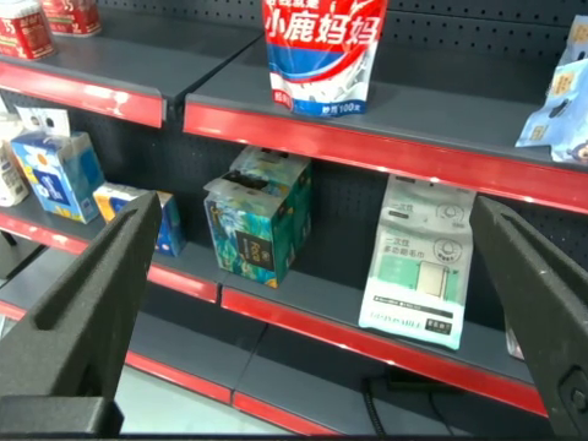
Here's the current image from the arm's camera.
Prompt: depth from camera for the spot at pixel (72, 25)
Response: 64.2 cm.

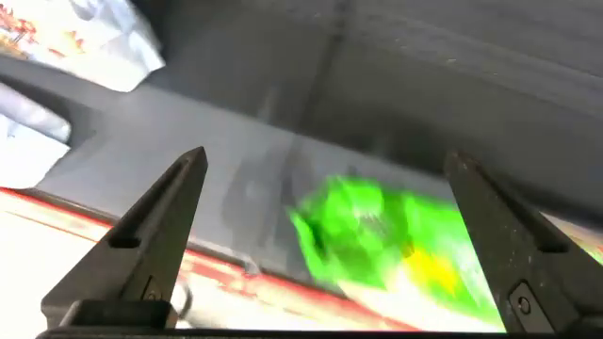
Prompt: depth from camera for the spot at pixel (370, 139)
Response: 33.6 cm.

